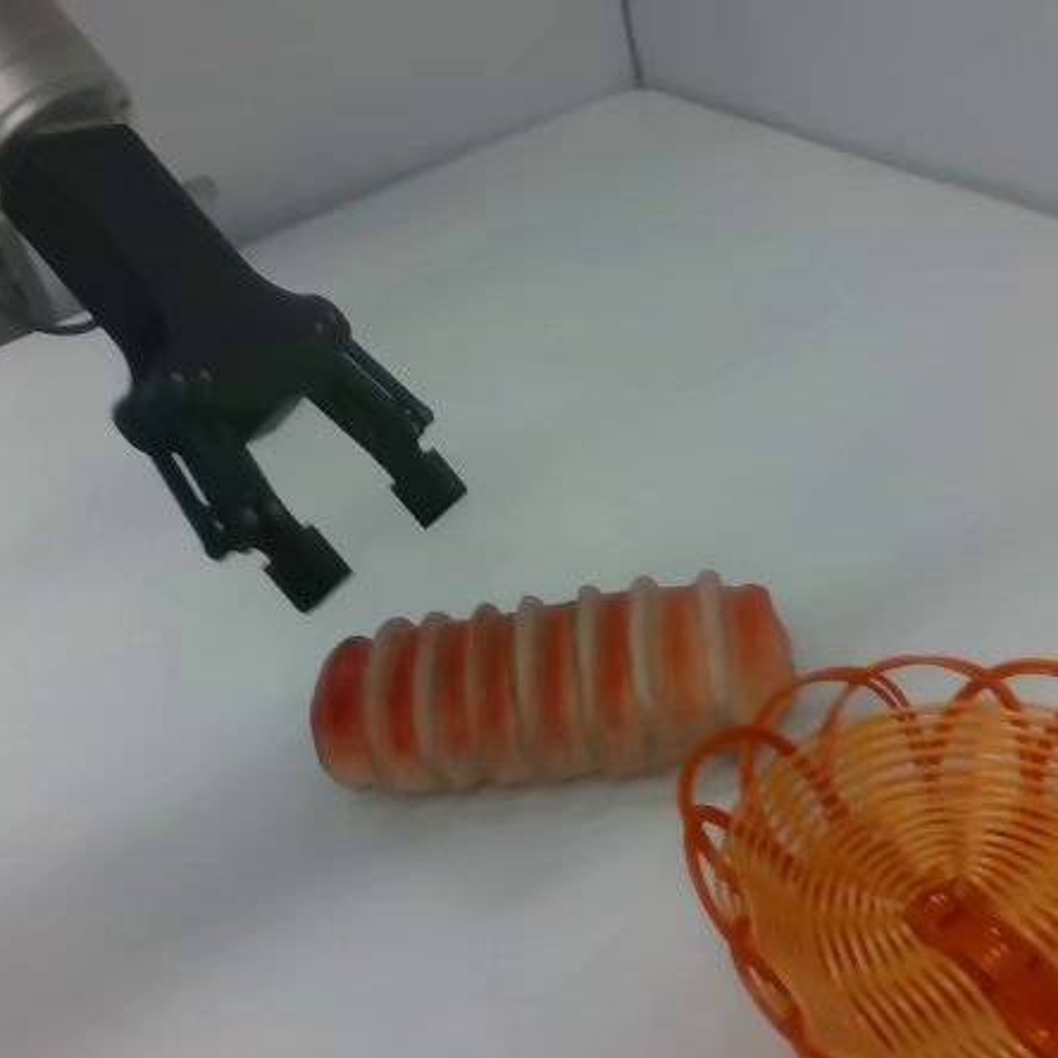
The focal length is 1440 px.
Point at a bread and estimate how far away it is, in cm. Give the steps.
Pixel: (558, 680)
Endpoints: (313, 731), (790, 652)
Span in pixels = sqrt((790 - 313)^2 + (731 - 652)^2) = 483 px
Actual span: about 15.7 cm
Depth = focal length * actual span / span in pixels = 1440 * 15.7 / 483 = 46.8 cm
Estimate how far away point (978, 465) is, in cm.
54.4
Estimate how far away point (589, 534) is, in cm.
58.1
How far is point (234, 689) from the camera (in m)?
0.57
